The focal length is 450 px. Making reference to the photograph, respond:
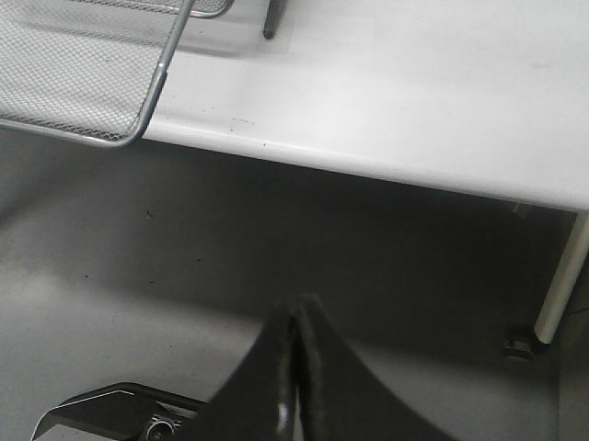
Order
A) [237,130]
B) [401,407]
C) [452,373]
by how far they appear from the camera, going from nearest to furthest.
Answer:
[401,407]
[237,130]
[452,373]

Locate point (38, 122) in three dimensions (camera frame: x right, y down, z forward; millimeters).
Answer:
(-225, -77, 406)

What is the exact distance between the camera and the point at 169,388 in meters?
1.022

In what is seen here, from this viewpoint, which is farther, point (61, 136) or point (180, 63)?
point (180, 63)

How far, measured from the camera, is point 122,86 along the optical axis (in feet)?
1.350

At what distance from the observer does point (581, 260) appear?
0.775m

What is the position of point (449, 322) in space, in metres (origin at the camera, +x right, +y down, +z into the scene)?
(0.358, 0.255, 1.034)

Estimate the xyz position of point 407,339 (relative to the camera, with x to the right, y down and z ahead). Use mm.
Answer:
(261, 293, 1028)

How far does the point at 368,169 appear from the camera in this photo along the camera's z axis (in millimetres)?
376

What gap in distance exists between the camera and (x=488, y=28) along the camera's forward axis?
417 mm

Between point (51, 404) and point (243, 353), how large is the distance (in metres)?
0.439

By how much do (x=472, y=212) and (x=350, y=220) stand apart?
11.84 inches

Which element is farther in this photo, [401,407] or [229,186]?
[229,186]

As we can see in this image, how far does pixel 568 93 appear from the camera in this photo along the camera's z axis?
1.272 ft

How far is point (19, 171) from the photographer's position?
1255 millimetres

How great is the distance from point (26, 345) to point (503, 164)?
1.128 meters

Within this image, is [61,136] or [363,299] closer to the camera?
[61,136]

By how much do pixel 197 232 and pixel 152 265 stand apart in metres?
0.135

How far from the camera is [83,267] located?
1144 mm

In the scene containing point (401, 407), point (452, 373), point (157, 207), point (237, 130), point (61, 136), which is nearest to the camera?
point (401, 407)

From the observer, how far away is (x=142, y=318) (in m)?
1.086

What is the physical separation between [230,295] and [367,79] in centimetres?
79.1

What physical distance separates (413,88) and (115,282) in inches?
37.40
